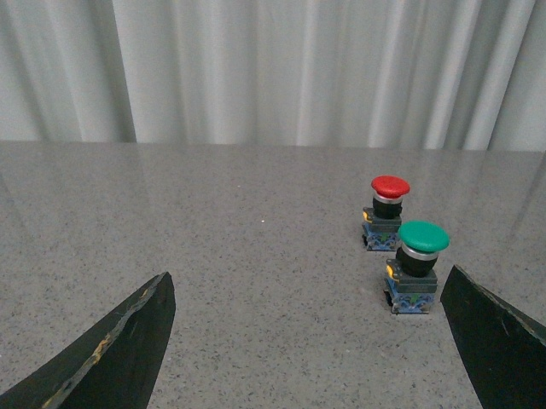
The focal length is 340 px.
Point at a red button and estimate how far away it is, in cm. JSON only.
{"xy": [389, 187], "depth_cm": 33.6}
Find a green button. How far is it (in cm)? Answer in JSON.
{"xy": [423, 236], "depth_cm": 26.0}
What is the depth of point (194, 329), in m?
0.272
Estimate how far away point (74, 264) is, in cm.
34.4
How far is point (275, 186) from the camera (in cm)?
50.7
